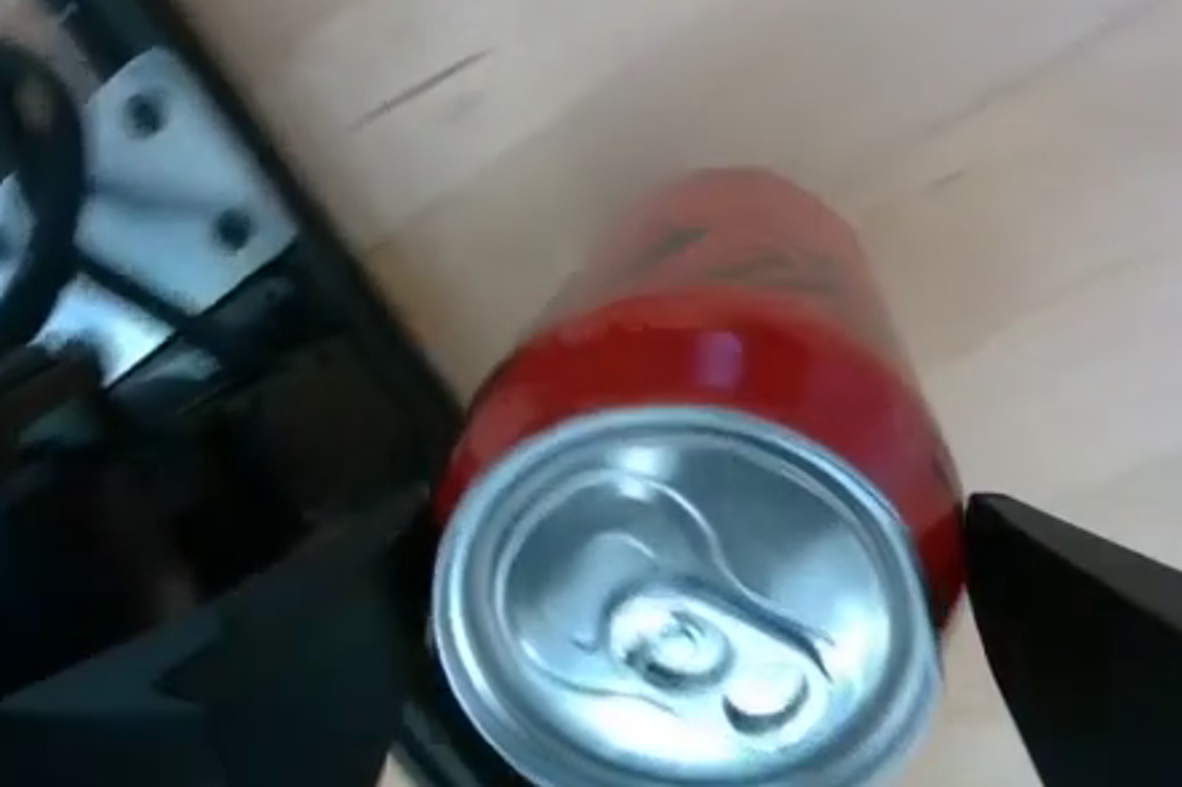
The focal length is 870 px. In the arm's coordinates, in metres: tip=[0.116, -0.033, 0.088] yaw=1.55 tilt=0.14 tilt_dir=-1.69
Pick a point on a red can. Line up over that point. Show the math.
Red can: pixel (679, 425)
Spot straight below the gripper: (687, 531)
Gap right in the picture ≈ 0.000 m
Gap up in the picture ≈ 0.021 m
Picture right, in the arm's axes = (cos(yaw), sin(yaw)) = (cos(1.55), sin(1.55)) = (0.021, 1.000)
Picture up, in the arm's axes = (-sin(yaw), cos(yaw)) = (-1.000, 0.021)
Move = gap right * picture right + gap up * picture up = 0.000 * (0.021, 1.000) + 0.021 * (-1.000, 0.021) = (-0.021, 0.000) m
New position = tip + move = (0.116, -0.033) + (-0.021, 0.000) = (0.095, -0.033) m
Length of the move = sqrt((-0.021)^2 + 0.000^2) = 0.021 m
Lined up to begin with (within 0.02 m)? 0.021 >= 0.02, so no
